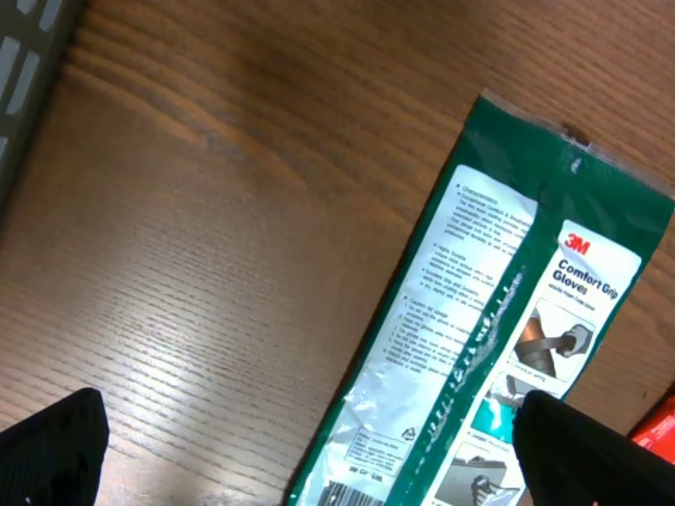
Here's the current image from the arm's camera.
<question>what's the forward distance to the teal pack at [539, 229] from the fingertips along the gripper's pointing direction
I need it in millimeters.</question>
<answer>about 165 millimetres</answer>
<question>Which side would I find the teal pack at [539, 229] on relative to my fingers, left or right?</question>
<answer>right</answer>
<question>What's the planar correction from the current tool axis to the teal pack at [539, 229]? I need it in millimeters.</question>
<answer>right: 130 millimetres / down: 28 millimetres</answer>
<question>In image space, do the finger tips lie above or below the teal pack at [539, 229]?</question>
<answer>below</answer>
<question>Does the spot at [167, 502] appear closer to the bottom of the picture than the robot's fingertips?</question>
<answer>yes</answer>
